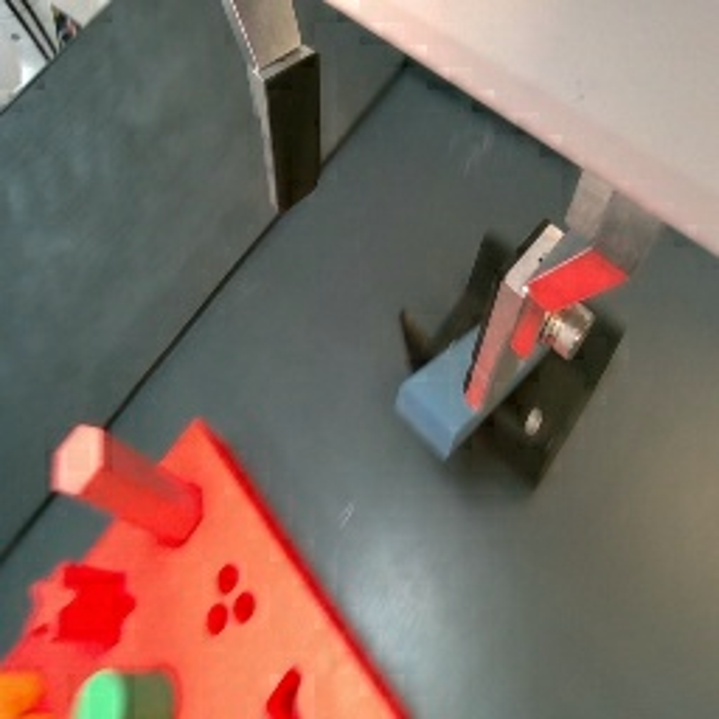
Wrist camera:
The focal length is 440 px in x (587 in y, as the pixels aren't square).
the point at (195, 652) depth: 294mm
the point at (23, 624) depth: 388mm
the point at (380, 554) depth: 336mm
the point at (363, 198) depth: 466mm
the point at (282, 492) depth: 373mm
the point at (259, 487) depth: 380mm
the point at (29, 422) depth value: 412mm
